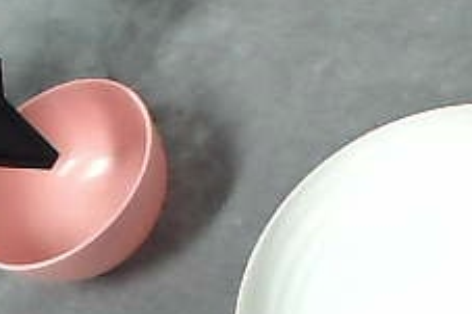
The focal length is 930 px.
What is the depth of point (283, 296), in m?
0.447
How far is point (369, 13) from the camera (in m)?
0.534
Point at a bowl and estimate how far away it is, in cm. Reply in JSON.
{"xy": [71, 219], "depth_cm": 53.6}
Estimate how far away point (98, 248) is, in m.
0.463
